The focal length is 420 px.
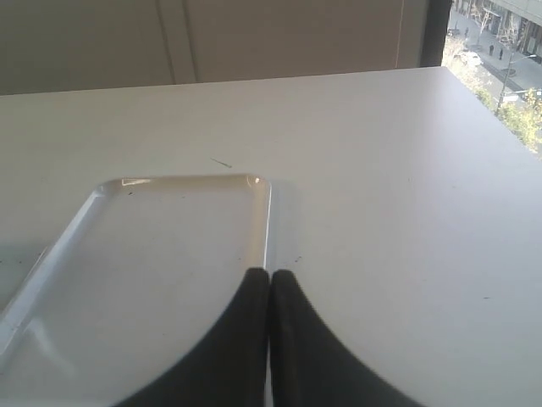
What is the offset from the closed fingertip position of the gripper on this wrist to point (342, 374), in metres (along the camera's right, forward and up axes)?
(0.012, -0.052, 0.001)

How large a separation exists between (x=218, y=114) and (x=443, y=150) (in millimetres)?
305

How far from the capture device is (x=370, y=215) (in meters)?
0.39

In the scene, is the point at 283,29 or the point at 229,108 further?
the point at 283,29

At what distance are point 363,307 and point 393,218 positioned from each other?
108 millimetres

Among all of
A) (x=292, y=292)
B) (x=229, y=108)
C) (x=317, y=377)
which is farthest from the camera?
(x=229, y=108)

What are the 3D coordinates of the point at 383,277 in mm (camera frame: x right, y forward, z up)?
(89, 330, -72)

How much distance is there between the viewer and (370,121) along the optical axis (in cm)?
54.4

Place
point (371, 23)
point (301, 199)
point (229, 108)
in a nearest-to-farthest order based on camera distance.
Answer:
point (301, 199), point (229, 108), point (371, 23)

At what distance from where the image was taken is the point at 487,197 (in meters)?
0.40

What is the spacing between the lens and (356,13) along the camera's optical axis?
2.627ft

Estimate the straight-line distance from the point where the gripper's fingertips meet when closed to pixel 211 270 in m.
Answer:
0.24

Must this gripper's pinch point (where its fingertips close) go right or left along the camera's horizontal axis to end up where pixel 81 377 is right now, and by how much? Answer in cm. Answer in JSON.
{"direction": "left", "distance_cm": 12.4}

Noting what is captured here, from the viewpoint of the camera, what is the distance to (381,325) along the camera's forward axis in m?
0.29

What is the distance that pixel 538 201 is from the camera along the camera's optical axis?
38.9 cm

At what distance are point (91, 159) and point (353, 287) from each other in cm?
36.3

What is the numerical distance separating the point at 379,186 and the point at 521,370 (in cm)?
20.6

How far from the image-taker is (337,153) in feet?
1.59

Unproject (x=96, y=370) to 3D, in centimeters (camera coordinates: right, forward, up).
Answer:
(-11.6, 28.2, -12.3)

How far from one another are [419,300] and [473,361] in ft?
0.17

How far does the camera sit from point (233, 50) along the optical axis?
2.763 ft

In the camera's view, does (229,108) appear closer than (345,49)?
Yes

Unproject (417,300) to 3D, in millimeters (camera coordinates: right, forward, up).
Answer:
(109, 310, -85)

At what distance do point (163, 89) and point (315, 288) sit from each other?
487 mm

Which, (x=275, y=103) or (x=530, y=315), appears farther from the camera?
(x=275, y=103)

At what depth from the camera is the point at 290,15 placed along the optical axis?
31.74 inches

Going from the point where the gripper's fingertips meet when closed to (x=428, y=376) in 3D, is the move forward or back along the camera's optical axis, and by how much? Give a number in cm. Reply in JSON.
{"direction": "forward", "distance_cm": 14.3}
